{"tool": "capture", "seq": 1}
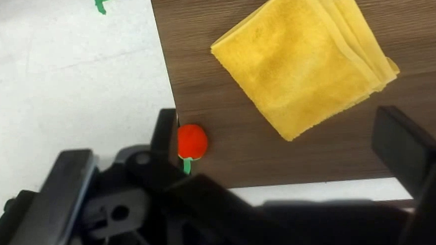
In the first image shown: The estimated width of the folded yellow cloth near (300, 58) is 18.8 cm.
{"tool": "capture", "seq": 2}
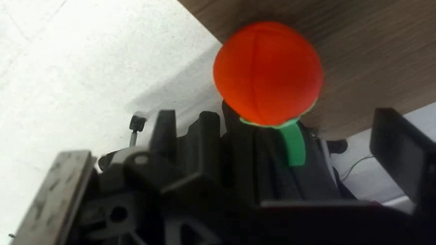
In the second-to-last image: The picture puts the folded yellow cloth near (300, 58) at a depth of 49.5 cm.
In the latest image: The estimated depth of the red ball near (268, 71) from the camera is 17.0 cm.
